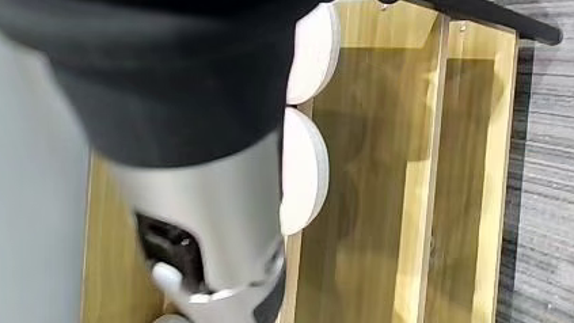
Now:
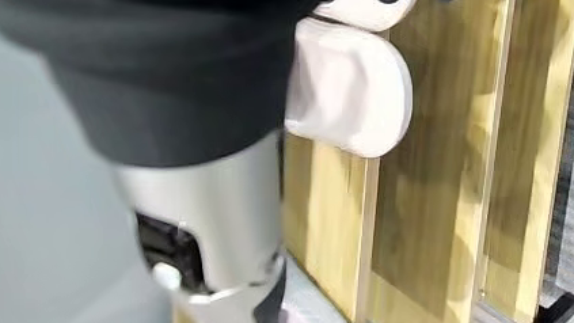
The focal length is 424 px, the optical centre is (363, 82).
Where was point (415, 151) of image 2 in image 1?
[355, 221]
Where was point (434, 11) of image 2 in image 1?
[372, 77]
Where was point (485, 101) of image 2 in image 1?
[420, 167]
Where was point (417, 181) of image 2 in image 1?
[356, 252]
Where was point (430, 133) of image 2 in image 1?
[371, 199]
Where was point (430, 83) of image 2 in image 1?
[370, 148]
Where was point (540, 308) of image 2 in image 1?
out of view
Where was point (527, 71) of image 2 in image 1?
[467, 134]
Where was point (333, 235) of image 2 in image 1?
hidden
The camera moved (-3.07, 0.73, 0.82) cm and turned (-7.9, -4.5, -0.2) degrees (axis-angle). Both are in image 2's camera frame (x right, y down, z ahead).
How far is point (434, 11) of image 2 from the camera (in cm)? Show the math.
Same point in image 1: (372, 77)
Lens distortion: small
Without the rotation = (372, 77) rotated by (7.9, 4.5, 0.2) degrees = (406, 18)
Disparity in x = 406 − 434 = -28 px
Pixels from centre = 406 − 363 = 43 px
Depth = (focal length × move right − pixels from centre × move ahead) / disparity = (424 × (-3.07) − 43 × 0.82) / (-28) = (-1301.68 − 35.26) / (-28) = -1336.94 / (-28) = 47.7 cm
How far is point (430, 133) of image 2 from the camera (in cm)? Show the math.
Same point in image 1: (371, 199)
Lens distortion: small
Without the rotation = (371, 199) rotated by (7.9, 4.5, 0.2) degrees = (403, 138)
Disparity in x = 403 − 430 = -27 px
Pixels from centre = 403 − 363 = 40 px
Depth = (focal length × move right − pixels from centre × move ahead) / disparity = (424 × (-3.07) − 40 × 0.82) / (-27) = (-1301.68 − 32.8) / (-27) = -1334.48 / (-27) = 49.4 cm
